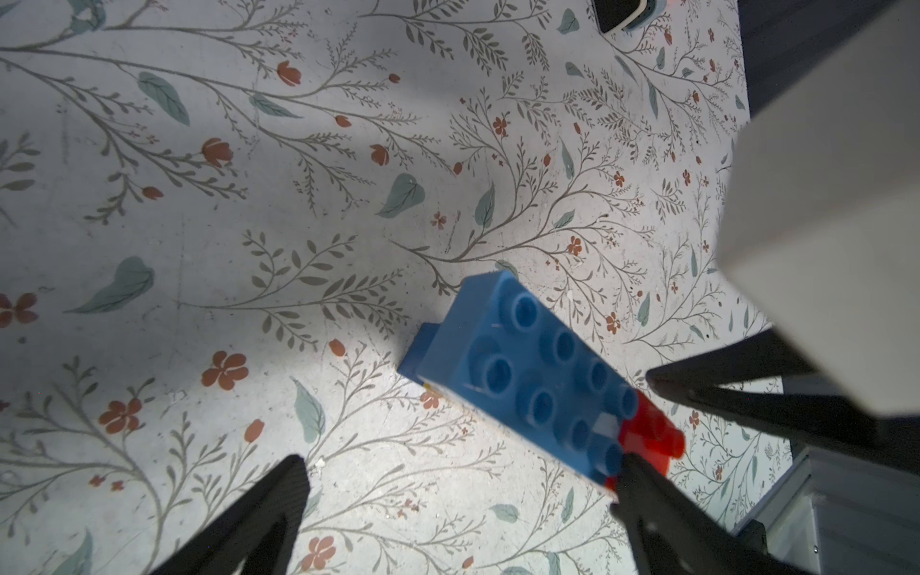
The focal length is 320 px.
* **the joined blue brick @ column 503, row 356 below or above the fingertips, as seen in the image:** Above.
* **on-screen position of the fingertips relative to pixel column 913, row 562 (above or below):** Above.
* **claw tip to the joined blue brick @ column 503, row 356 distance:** 4.3 cm.
